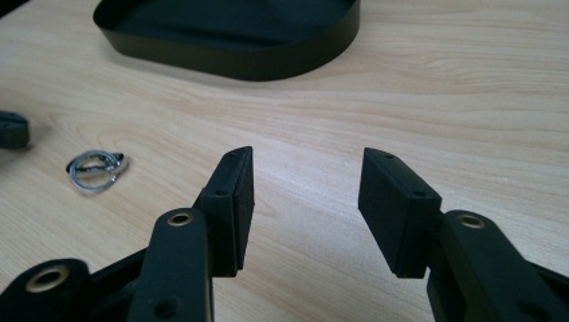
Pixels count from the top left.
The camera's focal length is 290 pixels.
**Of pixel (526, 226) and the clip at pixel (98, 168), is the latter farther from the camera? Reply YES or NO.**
YES

